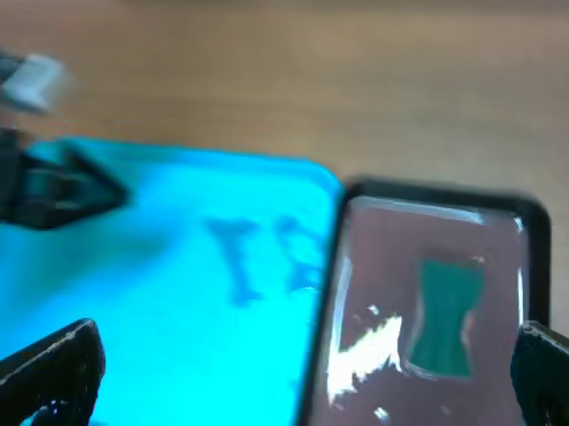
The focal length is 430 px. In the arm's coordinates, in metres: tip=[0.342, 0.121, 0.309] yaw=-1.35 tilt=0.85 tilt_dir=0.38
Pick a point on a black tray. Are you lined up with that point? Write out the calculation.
Black tray: at (309, 373)
Going straight down, the gripper lands at: (368, 364)
Offset right in the image: about -0.053 m
Offset up in the image: about -0.009 m
Image right, in the arm's axes = (cos(yaw), sin(yaw)) = (cos(-1.35), sin(-1.35)) = (0.219, -0.976)
Image up, in the arm's axes = (-sin(yaw), cos(yaw)) = (0.976, 0.219)
Move = offset right * image right + offset up * image up = -0.053 * (0.219, -0.976) + (-0.009) * (0.976, 0.219) = (-0.020, 0.050) m
Goal = tip + move = (0.342, 0.121) + (-0.020, 0.050) = (0.322, 0.171) m
Length of the move = sqrt((-0.020)^2 + 0.050^2) = 0.054 m
Lined up (within 0.02 m)? 0.054 >= 0.02, so no
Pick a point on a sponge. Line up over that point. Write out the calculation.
Sponge: at (448, 314)
Going straight down, the gripper lands at: (368, 364)
Offset right in the image: about 0.071 m
Offset up in the image: about 0.039 m
Image right, in the arm's axes = (cos(yaw), sin(yaw)) = (cos(-1.35), sin(-1.35)) = (0.219, -0.976)
Image up, in the arm's axes = (-sin(yaw), cos(yaw)) = (0.976, 0.219)
Move = offset right * image right + offset up * image up = 0.071 * (0.219, -0.976) + 0.039 * (0.976, 0.219) = (0.054, -0.061) m
Goal = tip + move = (0.342, 0.121) + (0.054, -0.061) = (0.396, 0.060) m
Length of the move = sqrt(0.054^2 + (-0.061)^2) = 0.081 m
Lined up before the move (within 0.02 m)? 0.081 >= 0.02, so no
